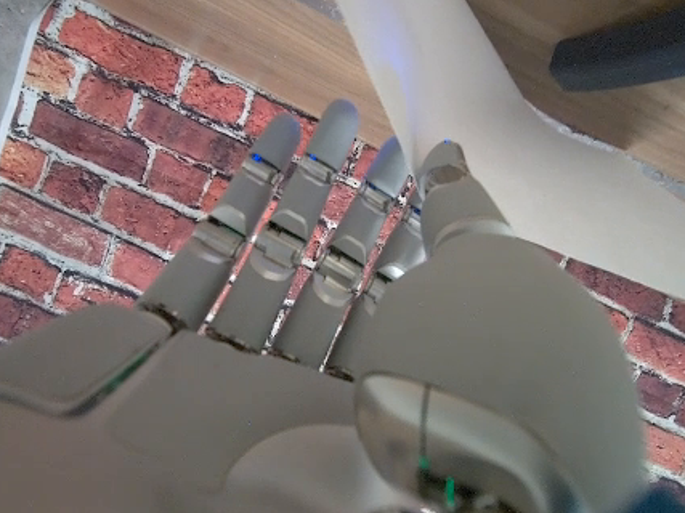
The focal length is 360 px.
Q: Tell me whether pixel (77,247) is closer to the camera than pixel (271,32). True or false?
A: false
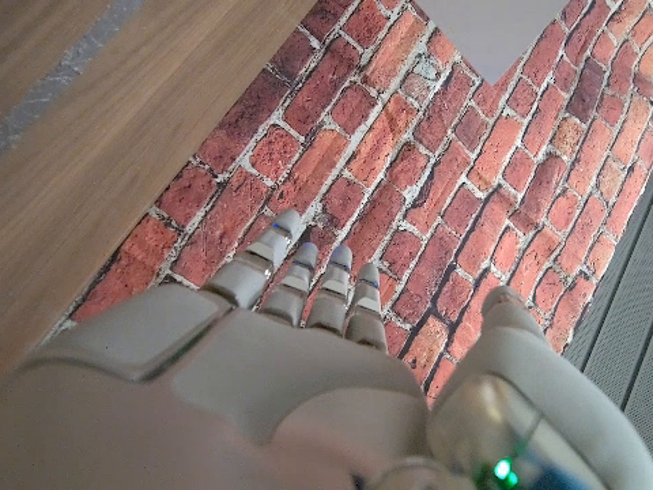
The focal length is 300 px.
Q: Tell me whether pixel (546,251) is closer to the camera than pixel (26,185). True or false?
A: false
